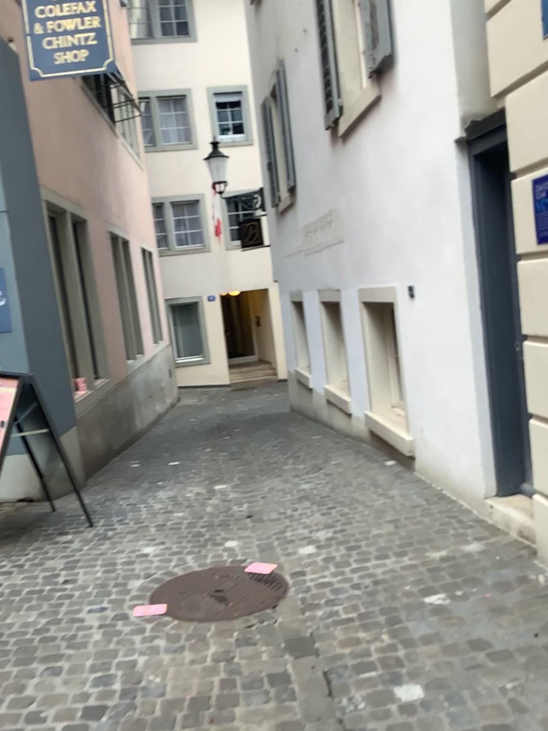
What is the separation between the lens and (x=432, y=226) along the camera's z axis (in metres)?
4.28

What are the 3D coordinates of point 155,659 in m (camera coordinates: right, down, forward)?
(-0.49, 1.22, 2.97)

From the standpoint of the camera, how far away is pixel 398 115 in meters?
4.60

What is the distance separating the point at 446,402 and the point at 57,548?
2.61 meters

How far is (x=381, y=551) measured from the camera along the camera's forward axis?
12.8 ft

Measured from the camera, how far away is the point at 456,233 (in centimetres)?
404

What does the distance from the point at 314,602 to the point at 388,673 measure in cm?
74

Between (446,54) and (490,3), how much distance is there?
711 millimetres

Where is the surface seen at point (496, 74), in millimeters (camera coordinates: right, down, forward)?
(1001, -1305, 3158)

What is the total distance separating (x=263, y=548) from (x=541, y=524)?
162cm

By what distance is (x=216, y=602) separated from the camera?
350 centimetres

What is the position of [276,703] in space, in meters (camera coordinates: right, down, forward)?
(0.01, 1.23, 2.59)

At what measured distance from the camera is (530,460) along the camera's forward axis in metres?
3.29

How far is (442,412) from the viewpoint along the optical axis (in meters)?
4.59

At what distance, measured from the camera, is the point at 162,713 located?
8.44 feet

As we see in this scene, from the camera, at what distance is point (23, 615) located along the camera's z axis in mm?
3477

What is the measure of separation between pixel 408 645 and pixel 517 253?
1.72 m
